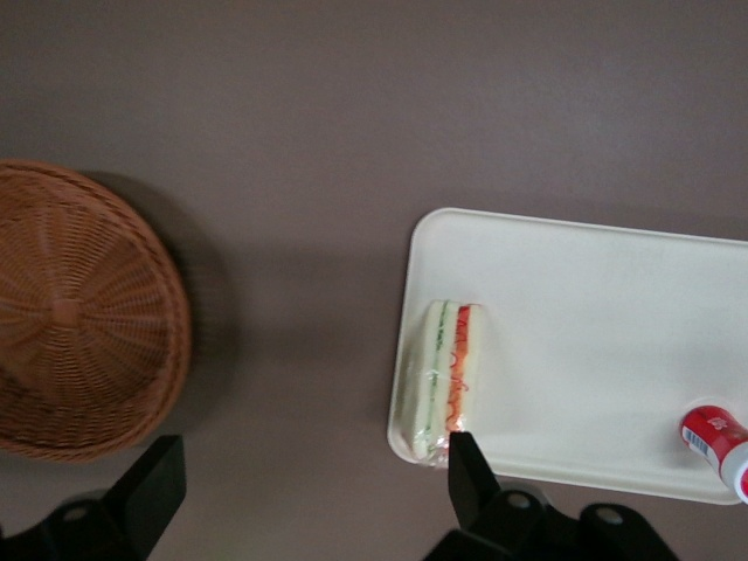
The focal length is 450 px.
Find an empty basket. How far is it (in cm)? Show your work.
Position in the image: (81, 326)
Endpoints: (96, 181), (96, 456)
Apparent span = 456 - 181 = 275 px
True span ≈ 26.7 cm
Depth = focal length * true span / apparent span = 450 * 26.7 / 275 = 43.7 cm
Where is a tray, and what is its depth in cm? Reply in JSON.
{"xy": [583, 338], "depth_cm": 43.8}
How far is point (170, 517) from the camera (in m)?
0.129
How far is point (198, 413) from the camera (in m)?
0.493
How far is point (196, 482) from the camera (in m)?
0.514
